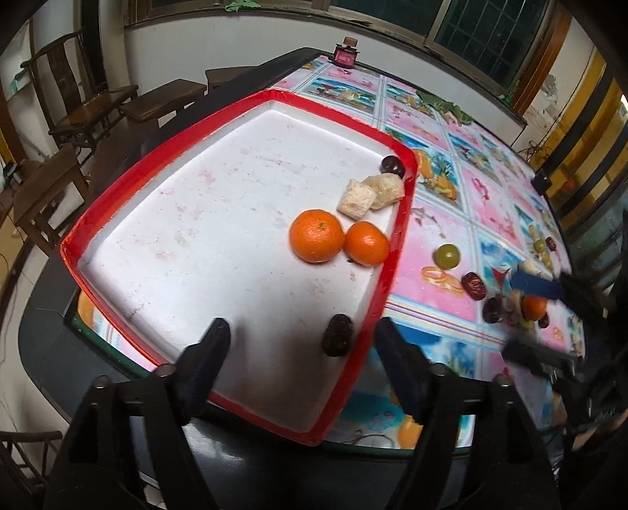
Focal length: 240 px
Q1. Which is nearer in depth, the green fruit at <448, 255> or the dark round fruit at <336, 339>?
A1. The dark round fruit.

